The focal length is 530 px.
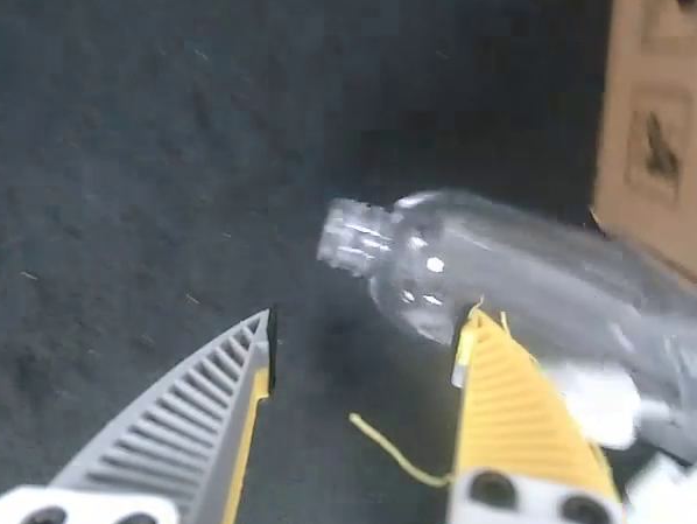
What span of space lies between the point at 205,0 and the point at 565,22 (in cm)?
9.3

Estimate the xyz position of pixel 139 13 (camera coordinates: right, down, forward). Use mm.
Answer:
(-54, -64, 135)

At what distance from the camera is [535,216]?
0.505ft

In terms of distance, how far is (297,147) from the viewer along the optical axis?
0.15 m

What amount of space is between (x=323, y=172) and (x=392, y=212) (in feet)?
0.07

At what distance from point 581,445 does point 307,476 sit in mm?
118

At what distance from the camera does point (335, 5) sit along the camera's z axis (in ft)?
0.45

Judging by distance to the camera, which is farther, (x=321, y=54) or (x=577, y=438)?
(x=321, y=54)

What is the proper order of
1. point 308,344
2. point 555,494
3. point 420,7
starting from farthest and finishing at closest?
point 308,344 → point 420,7 → point 555,494

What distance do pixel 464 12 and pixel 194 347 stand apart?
125mm

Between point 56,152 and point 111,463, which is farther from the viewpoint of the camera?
point 56,152

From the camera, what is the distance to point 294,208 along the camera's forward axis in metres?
0.15

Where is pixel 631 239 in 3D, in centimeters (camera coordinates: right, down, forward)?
(7.2, -0.6, 13.9)

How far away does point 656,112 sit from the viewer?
0.12 m

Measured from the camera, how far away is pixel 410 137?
0.15m

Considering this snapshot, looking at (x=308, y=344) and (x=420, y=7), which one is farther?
(x=308, y=344)

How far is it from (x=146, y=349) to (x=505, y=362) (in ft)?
0.37

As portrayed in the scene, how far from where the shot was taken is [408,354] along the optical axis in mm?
170

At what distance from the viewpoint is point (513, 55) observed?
0.460 feet

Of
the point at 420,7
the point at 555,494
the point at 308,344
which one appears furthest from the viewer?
the point at 308,344

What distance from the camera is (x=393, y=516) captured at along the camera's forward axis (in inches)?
7.55

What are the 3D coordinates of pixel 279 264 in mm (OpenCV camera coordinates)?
(-21, 1, 159)

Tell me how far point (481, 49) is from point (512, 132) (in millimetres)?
24
